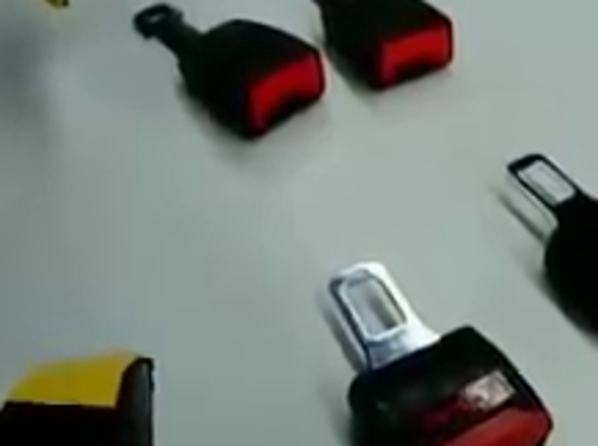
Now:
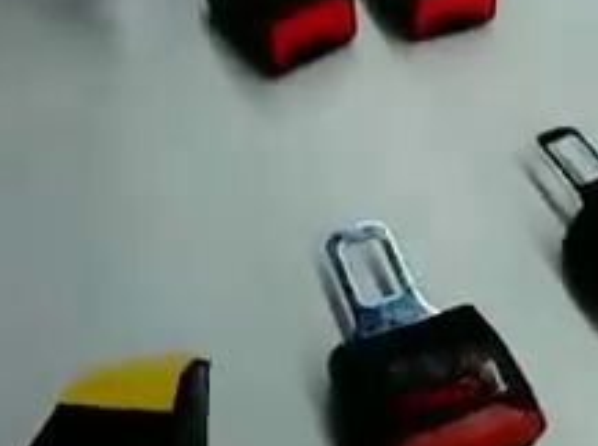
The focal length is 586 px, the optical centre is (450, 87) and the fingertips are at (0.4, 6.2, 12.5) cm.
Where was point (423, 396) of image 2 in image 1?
[437, 413]
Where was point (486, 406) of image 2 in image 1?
[496, 414]
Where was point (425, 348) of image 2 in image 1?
[433, 369]
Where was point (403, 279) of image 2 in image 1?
[404, 311]
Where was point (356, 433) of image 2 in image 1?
out of view
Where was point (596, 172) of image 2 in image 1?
[566, 192]
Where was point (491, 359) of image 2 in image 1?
[497, 371]
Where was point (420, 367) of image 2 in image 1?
[430, 387]
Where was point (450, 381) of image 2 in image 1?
[460, 396]
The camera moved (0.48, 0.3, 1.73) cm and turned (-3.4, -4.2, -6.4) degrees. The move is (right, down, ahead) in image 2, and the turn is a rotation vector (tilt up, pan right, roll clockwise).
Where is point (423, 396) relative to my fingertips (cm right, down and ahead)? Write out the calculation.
Same point in image 1: (437, 413)
Lens distortion: too large to triangulate
Estimated depth: about 13.5 cm
Right of the camera: about -0.7 cm
Down from the camera: about 7.9 cm
Offset = (right, down, depth) - fingertips = (-0.7, 7.9, 13.5) - (0.4, 6.2, 12.5) = (-1.1, 1.7, 1.0) cm
Would closing now pinch that exact spot? maybe
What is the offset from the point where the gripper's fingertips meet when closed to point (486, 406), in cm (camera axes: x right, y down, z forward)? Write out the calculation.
Same point in image 1: (496, 414)
Lens distortion: too large to triangulate
Estimated depth: about 13.5 cm
Right of the camera: about 0.9 cm
Down from the camera: about 8.2 cm
Offset = (right, down, depth) - fingertips = (0.9, 8.2, 13.5) - (0.4, 6.2, 12.5) = (0.5, 2.0, 1.0) cm
Would closing now pinch that exact spot? no
